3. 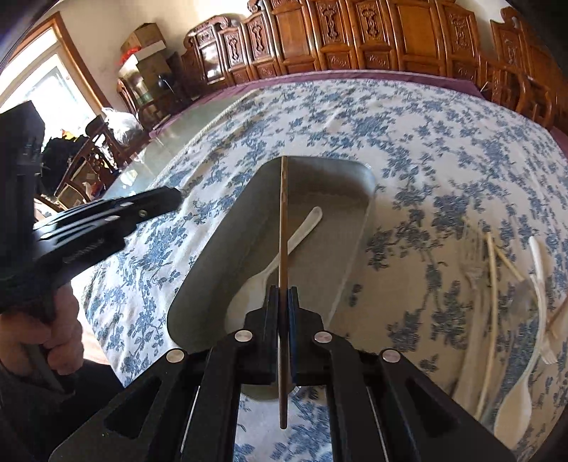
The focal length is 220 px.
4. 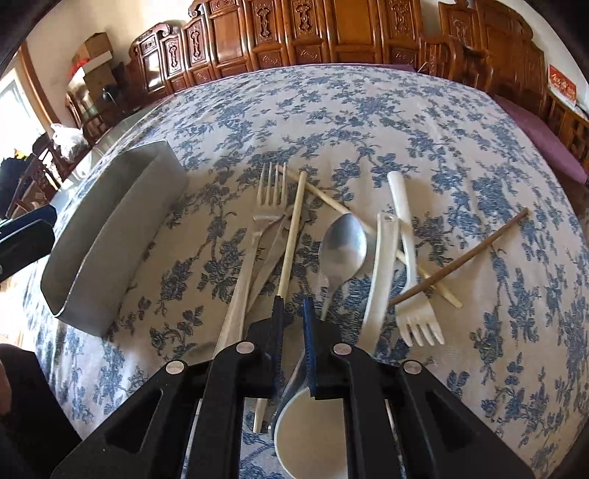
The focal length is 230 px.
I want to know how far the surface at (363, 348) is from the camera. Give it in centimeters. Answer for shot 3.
14.8 centimeters
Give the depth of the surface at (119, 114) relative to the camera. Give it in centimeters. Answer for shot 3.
123.8 centimeters
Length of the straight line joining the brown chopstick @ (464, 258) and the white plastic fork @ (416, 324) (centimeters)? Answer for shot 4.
6.0 centimeters
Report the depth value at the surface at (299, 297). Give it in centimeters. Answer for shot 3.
18.8 centimeters
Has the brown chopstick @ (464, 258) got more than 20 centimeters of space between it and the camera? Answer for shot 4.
no
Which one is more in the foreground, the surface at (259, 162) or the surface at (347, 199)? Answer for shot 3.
the surface at (347, 199)
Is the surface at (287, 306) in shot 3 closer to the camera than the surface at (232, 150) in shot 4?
yes
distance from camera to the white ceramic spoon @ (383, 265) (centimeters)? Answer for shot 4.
11.6 centimeters
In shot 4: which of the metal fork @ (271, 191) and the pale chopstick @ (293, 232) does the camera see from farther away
the metal fork
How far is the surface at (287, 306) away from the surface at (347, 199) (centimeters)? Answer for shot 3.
15.5 centimeters
